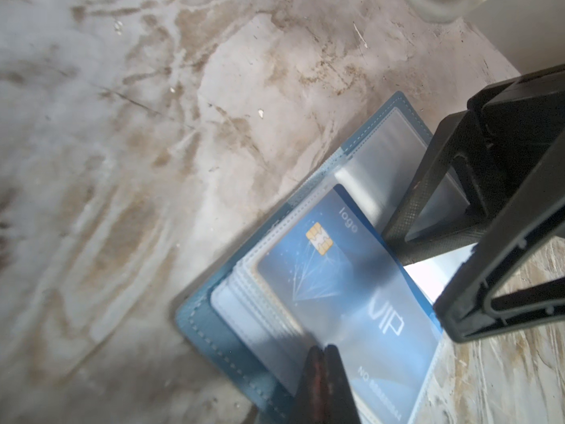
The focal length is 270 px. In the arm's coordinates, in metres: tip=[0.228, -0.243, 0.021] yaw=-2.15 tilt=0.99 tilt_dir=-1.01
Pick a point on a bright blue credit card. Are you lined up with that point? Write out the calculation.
Bright blue credit card: at (338, 283)
Going straight down, the gripper lands at: (309, 358)
Offset right in the picture ≈ 0.006 m
Offset up in the picture ≈ 0.025 m
Picture right, in the arm's axes = (cos(yaw), sin(yaw)) = (cos(-2.15), sin(-2.15)) = (-0.547, -0.837)
Picture up, in the arm's axes = (-sin(yaw), cos(yaw)) = (0.837, -0.547)
Move = offset right · picture right + offset up · picture up = 0.006 · (-0.547, -0.837) + 0.025 · (0.837, -0.547) = (0.018, -0.019) m
Target = tip + move = (0.228, -0.243) + (0.018, -0.019) = (0.246, -0.262) m
Length of the move = √(0.018² + (-0.019)²) = 0.026 m
Lined up (within 0.02 m)? 0.026 ≥ 0.02, so no
